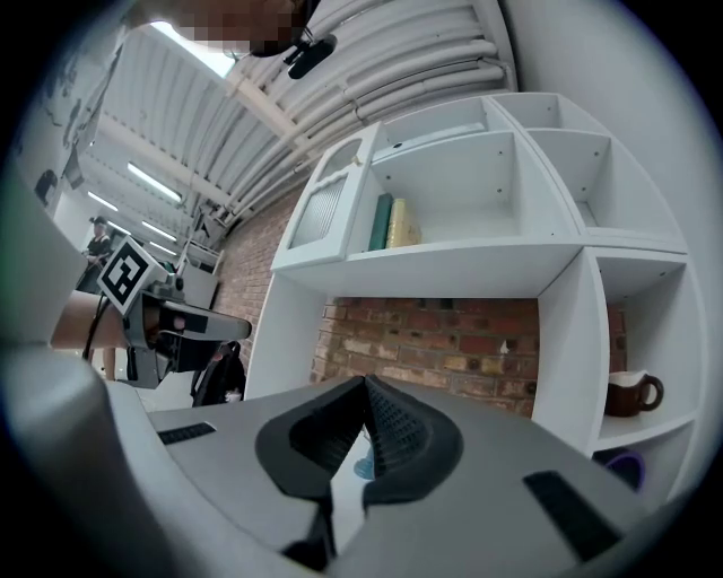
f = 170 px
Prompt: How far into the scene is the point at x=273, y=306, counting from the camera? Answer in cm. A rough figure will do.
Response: 52

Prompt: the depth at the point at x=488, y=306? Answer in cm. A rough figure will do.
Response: 45

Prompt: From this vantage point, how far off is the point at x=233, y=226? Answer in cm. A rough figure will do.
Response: 326

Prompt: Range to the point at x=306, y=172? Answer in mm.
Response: 1644

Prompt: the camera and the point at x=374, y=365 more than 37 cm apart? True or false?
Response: True

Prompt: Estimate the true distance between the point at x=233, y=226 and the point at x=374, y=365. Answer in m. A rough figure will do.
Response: 4.43

